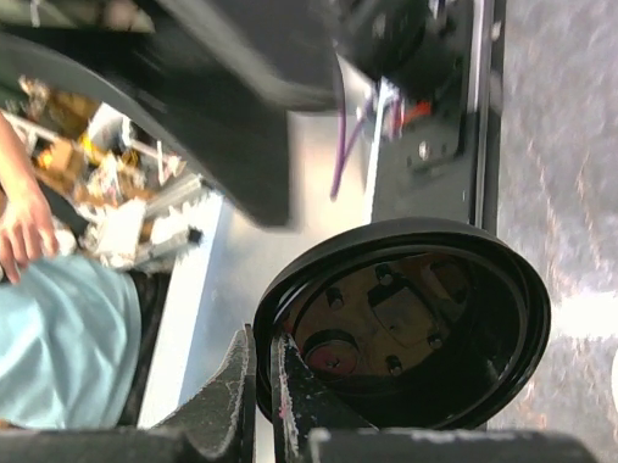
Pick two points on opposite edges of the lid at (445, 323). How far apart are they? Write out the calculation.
Actual size ≈ 9.1 cm
Endpoints: (255, 319), (549, 326)
Apparent size = √((549 − 255)² + (326 − 319)²) = 294 px
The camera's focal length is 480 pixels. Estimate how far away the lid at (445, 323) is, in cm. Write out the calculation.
Distance = focal length × actual size ÷ apparent size = 480 × 9.1 ÷ 294 = 14.9 cm
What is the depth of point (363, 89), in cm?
59.9
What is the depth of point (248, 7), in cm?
8.6
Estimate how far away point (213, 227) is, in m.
0.809
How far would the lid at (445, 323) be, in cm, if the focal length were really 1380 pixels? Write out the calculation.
Distance = focal length × actual size ÷ apparent size = 1380 × 9.1 ÷ 294 = 42.7 cm
